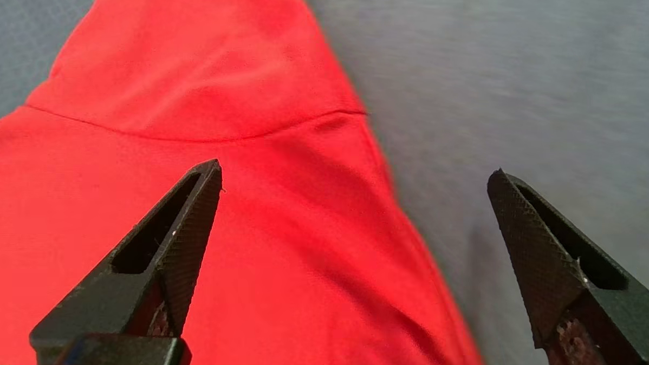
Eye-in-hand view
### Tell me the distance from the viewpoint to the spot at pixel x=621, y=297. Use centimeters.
Depth: 6.8 centimeters.

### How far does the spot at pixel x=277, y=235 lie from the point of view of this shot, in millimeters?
It's about 153 millimeters away.

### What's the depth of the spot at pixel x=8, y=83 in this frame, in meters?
The depth is 0.225 meters.

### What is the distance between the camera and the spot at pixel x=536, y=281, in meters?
It's roughly 0.087 meters from the lens.

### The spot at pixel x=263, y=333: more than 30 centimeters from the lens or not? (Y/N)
N

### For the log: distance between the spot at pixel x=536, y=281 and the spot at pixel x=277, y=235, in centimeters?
Roughly 9.9 centimeters.

